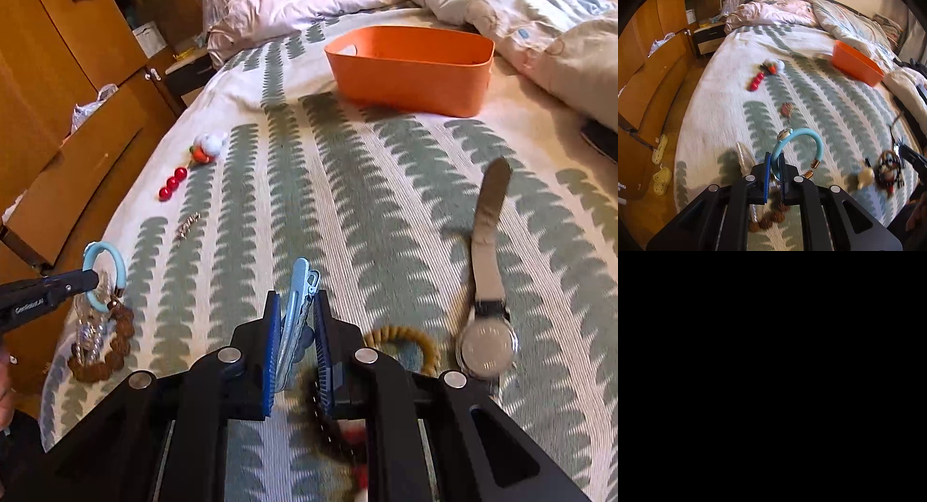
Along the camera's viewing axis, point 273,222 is 26.4cm out.
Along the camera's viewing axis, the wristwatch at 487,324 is 14.2cm out.
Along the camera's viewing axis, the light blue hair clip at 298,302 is 12.1cm out.
